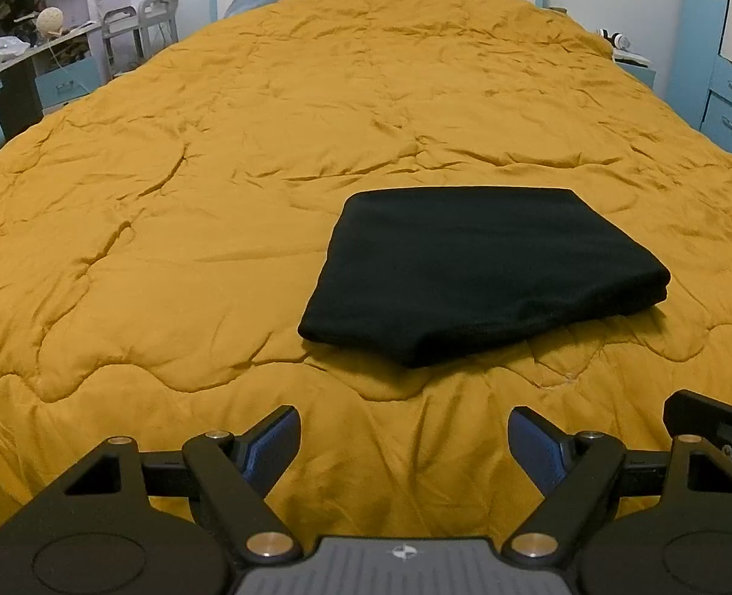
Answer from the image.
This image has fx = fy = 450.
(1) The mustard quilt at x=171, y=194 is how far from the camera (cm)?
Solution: It's roughly 48.6 centimeters from the lens.
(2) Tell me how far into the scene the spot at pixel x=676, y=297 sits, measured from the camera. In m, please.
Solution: Close to 0.290 meters.
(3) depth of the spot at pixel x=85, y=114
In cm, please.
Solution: It's roughly 79.6 centimeters from the lens.
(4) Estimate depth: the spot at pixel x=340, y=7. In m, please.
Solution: The depth is 1.474 meters.
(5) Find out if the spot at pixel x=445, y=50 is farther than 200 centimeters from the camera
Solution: no
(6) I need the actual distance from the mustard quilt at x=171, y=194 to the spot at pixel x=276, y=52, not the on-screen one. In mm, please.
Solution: Best guess: 934 millimeters.
